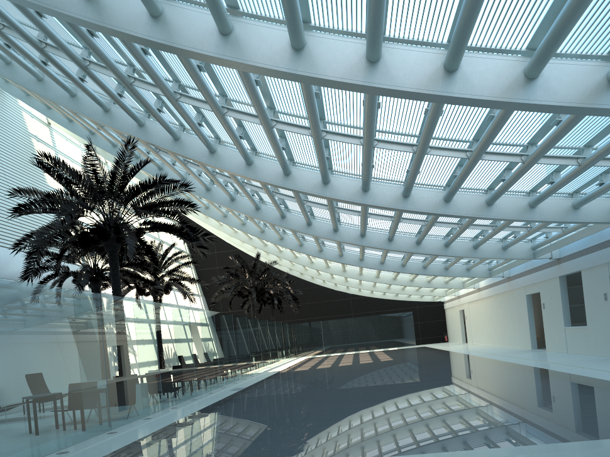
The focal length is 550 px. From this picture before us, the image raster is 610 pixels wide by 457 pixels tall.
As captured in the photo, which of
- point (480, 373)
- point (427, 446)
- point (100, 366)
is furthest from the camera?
point (480, 373)

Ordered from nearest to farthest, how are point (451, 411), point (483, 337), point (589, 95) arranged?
1. point (589, 95)
2. point (451, 411)
3. point (483, 337)

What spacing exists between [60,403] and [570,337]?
15856 mm

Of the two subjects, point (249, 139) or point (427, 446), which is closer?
point (427, 446)

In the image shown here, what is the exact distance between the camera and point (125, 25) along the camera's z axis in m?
7.69

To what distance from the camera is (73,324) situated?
9363mm

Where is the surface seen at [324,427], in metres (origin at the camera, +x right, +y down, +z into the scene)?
(0.31, 3.09, 8.21)

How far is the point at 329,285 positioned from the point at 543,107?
3676cm

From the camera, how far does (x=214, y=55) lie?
24.6ft

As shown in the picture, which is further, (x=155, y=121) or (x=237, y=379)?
(x=237, y=379)

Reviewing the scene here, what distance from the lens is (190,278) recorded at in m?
26.1

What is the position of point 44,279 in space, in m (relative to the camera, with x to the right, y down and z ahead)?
(-9.43, 1.84, 19.90)

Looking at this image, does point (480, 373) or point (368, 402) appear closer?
point (368, 402)

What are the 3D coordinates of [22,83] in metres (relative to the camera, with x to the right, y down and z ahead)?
(-7.07, -3.54, 14.64)

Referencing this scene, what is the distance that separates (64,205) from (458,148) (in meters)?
9.17

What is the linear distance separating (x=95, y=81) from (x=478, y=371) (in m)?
11.9

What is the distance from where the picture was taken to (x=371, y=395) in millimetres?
11790

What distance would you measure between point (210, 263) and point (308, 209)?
28.3 m

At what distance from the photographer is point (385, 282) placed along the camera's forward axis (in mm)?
30899

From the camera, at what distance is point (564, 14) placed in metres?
5.82

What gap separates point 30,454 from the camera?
294 inches

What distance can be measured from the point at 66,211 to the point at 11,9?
3.84m

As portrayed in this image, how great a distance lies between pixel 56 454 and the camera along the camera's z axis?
308 inches
